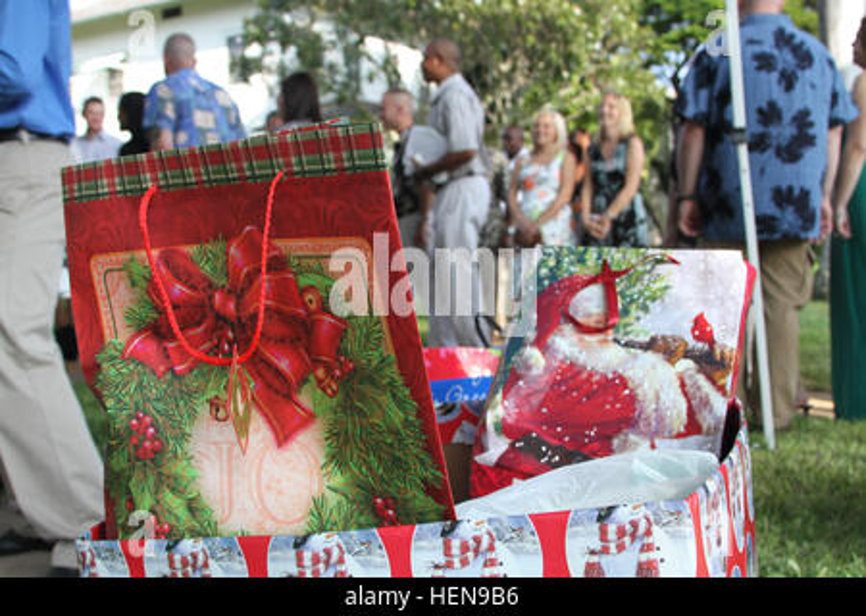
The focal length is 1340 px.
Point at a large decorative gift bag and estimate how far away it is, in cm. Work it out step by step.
Location: (253, 339)
Opposite edges: (187, 151), (318, 528)
Apparent size = sqrt((318 - 187)^2 + (528 - 151)^2) = 399 px
True size ≈ 31.0 cm
Depth = focal length * true size / apparent size = 1340 * 31.0 / 399 = 104.1 cm
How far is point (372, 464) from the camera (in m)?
1.025
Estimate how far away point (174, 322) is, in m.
1.038
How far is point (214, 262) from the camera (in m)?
1.045
